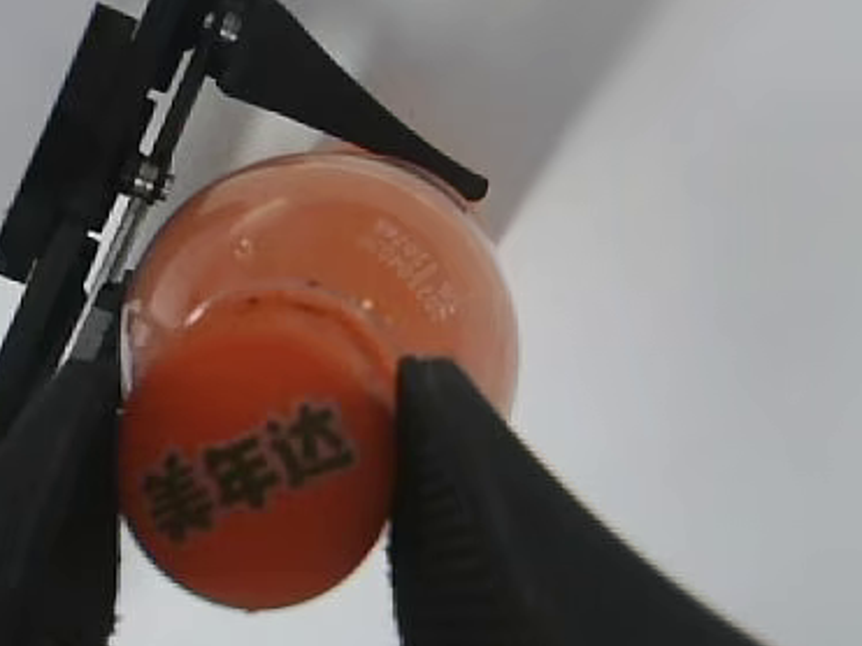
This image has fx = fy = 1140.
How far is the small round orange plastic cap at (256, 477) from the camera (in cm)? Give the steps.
Actual size ≈ 3.2 cm
Opposite edges: (256, 298), (256, 607)
Apparent size = 607 − 298 = 309 px
Depth = focal length × actual size ÷ apparent size = 1140 × 3.2 ÷ 309 = 11.8 cm
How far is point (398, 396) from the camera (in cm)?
11.5
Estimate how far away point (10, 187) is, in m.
0.185
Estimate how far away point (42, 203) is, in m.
0.240
